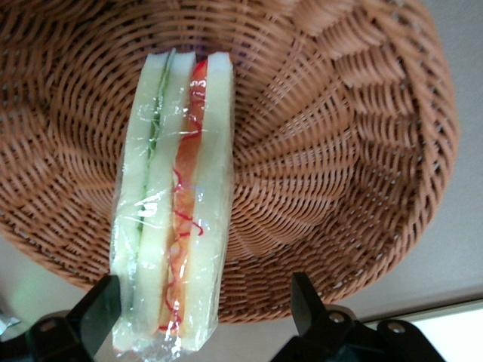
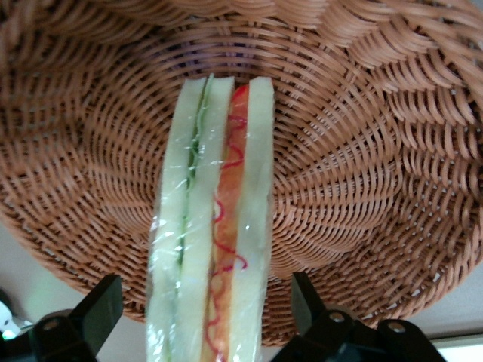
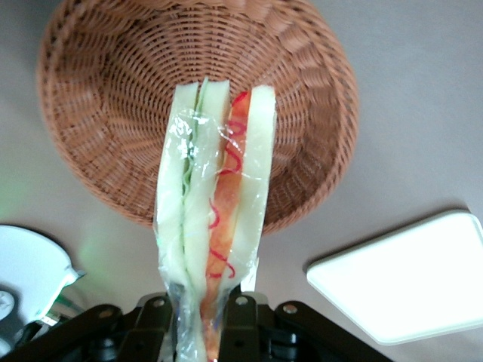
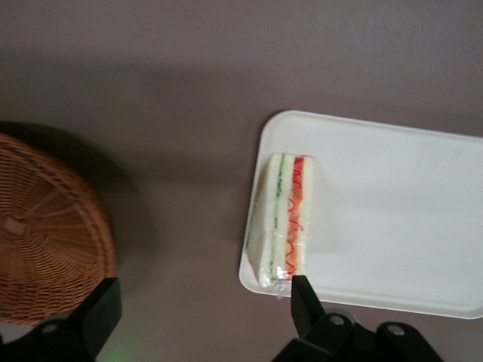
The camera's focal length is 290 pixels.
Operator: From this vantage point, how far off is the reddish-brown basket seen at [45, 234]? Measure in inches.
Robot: 15.2 inches
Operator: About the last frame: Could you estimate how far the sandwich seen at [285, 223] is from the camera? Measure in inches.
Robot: 12.2 inches
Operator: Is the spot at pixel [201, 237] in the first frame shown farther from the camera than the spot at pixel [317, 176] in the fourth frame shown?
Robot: no
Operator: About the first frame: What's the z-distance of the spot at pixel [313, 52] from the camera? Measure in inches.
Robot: 6.4 inches
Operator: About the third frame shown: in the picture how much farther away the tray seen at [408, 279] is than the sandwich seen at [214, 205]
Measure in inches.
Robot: 14.8 inches
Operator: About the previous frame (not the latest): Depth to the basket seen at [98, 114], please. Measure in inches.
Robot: 12.1 inches
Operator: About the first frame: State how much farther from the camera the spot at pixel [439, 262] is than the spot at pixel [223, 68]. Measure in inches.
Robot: 5.8 inches
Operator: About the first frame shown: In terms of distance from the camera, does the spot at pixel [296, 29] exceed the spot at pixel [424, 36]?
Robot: yes
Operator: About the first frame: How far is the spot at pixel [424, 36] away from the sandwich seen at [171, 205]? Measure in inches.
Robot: 5.0 inches
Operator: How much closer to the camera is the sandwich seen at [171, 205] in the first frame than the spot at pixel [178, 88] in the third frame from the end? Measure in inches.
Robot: 1.0 inches
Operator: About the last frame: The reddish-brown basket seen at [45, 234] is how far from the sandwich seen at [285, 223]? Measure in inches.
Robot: 12.5 inches
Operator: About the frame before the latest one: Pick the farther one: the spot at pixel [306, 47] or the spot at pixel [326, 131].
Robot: the spot at pixel [326, 131]
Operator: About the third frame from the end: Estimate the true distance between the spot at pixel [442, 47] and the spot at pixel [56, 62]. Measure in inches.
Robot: 6.5 inches
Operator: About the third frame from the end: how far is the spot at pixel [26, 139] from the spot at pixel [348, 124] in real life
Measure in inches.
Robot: 7.2 inches
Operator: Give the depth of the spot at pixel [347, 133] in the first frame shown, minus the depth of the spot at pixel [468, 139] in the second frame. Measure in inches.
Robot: 2.3 inches
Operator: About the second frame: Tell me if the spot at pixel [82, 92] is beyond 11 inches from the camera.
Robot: no
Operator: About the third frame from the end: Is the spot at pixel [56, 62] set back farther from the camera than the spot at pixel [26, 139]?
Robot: no
